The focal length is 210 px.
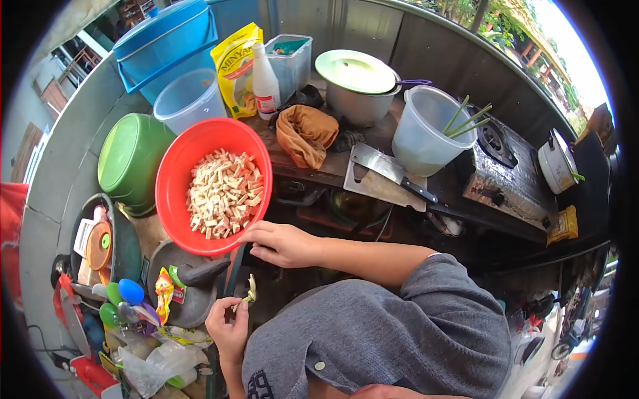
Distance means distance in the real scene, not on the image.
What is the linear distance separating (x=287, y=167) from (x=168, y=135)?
420mm

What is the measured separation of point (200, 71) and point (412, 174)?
0.718 m

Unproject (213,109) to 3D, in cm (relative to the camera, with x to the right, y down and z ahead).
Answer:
(-26.1, -25.3, 45.9)

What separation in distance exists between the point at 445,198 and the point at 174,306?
828 mm

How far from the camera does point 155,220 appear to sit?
0.523 meters

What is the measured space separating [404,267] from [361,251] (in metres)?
0.077

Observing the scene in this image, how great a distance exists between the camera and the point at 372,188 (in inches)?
20.30

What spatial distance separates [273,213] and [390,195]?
0.875m

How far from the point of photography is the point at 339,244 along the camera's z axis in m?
0.331

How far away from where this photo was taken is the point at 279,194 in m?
1.045

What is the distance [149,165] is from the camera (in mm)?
449

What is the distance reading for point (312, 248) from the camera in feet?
1.047

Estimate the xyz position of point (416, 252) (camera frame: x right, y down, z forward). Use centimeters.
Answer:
(17.6, 8.3, 30.5)

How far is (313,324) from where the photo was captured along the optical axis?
237 mm

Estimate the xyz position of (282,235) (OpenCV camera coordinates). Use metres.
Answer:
(-0.045, 0.049, 0.316)

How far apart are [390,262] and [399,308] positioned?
10.3cm

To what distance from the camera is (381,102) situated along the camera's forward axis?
525 millimetres

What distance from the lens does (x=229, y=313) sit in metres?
0.287
